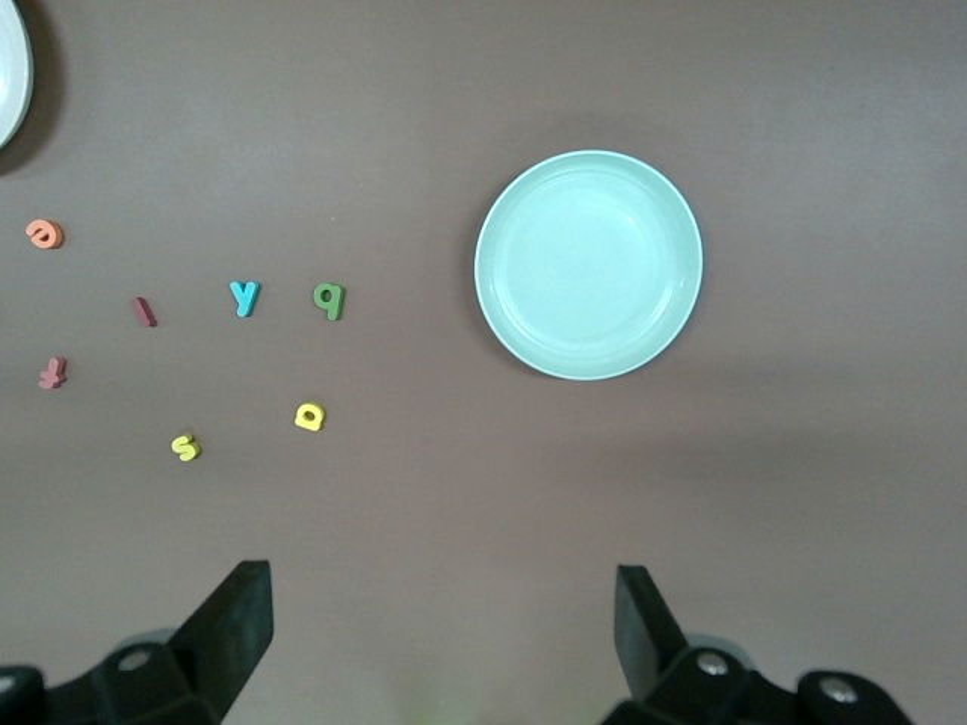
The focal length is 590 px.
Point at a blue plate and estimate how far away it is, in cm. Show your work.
Position in the image: (590, 248)
Opposite edges: (588, 151), (588, 379)
Size in pixels = 379 − 151 = 228 px
True size ≈ 19.9 cm
Distance from the camera = focal length × true size / size in pixels = 590 × 19.9 / 228 = 51.5 cm
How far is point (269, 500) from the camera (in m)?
0.592
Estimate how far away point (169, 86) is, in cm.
50.7
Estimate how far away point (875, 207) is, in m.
0.518
